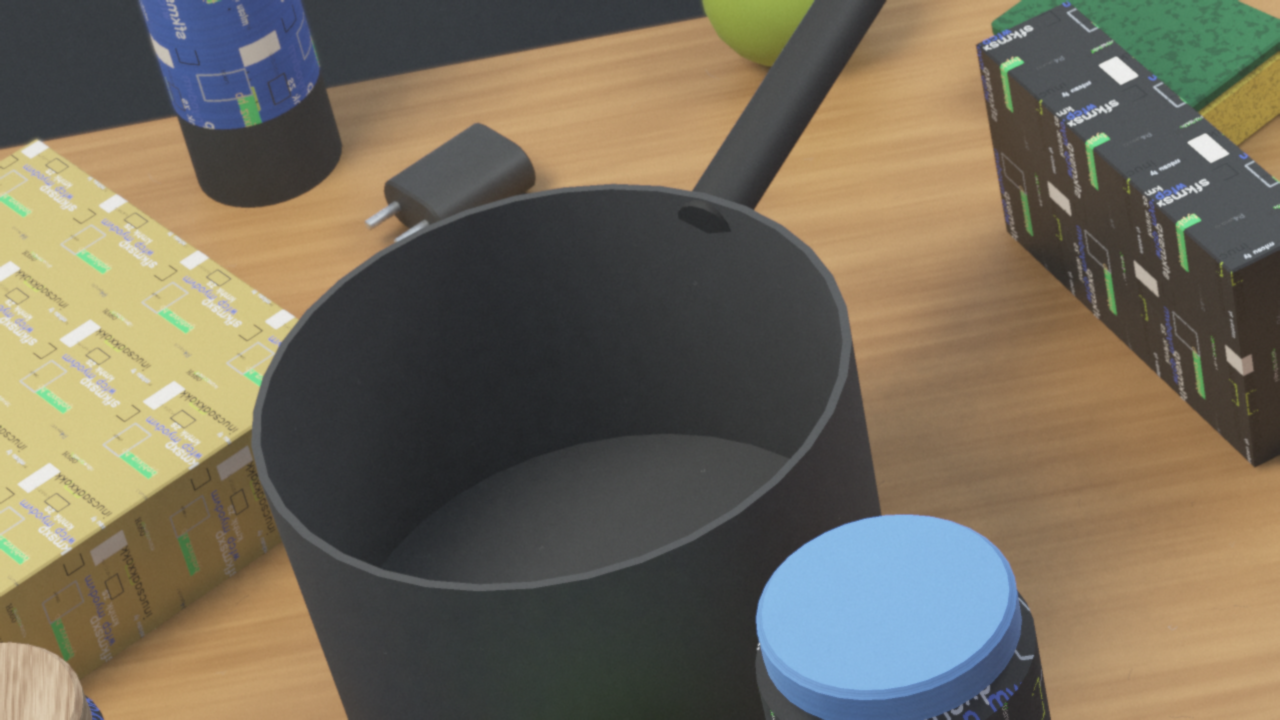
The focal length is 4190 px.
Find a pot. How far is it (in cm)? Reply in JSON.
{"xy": [574, 437], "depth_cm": 151.1}
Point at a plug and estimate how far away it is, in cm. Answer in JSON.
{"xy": [456, 179], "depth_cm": 161.8}
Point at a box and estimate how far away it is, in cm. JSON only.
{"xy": [1142, 216], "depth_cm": 143.6}
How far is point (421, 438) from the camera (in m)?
1.482
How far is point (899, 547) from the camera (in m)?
1.233
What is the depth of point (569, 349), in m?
1.486
